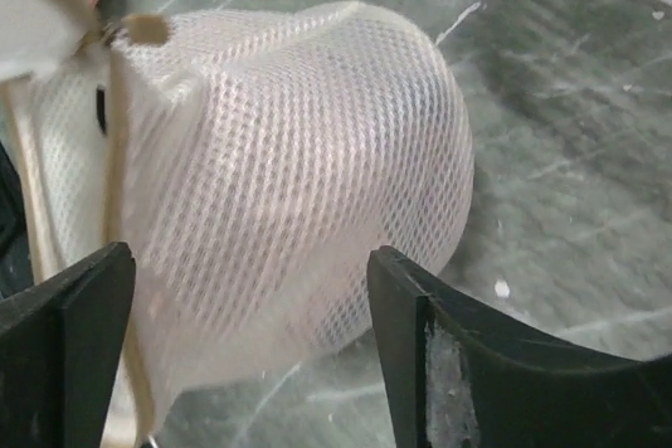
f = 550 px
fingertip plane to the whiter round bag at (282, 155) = 45 millimeters
